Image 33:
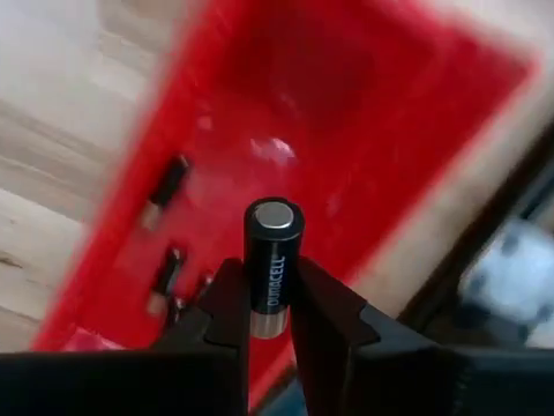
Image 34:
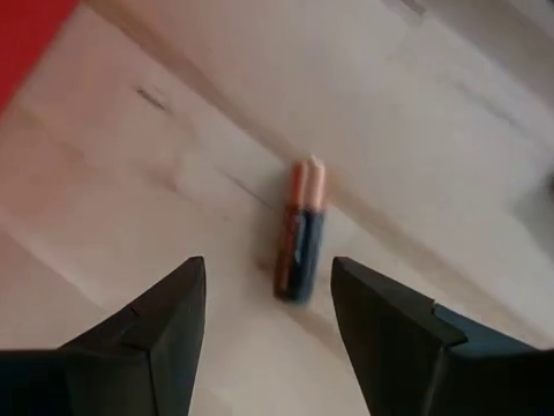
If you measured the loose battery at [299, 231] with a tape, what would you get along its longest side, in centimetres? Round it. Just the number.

5

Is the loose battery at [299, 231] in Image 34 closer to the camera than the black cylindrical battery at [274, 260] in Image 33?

no

